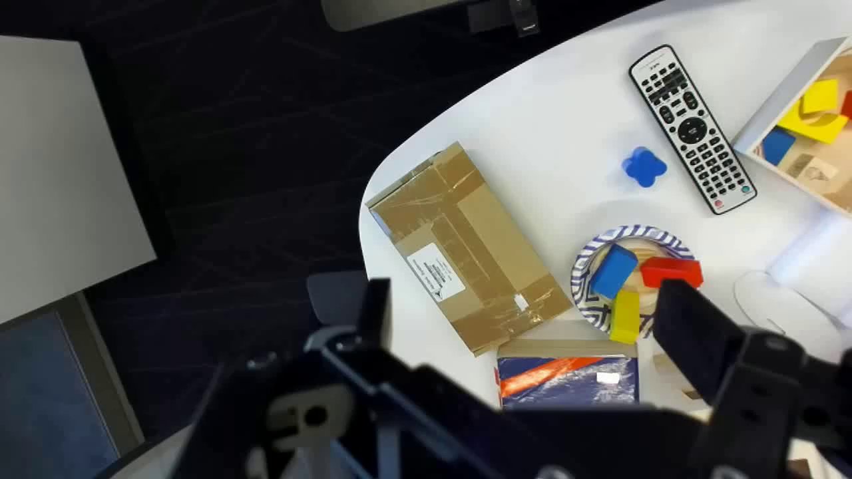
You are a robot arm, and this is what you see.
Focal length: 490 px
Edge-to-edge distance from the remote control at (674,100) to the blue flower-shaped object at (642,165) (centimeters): 2.0 cm
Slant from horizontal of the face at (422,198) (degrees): 8 degrees
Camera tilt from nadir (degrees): 23 degrees
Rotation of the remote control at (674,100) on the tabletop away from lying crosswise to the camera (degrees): 54 degrees
